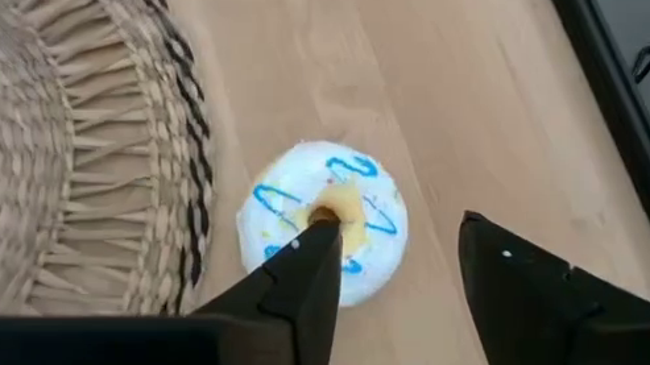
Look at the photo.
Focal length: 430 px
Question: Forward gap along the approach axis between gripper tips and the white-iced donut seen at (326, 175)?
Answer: 9 cm

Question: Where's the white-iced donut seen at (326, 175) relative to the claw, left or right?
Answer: left

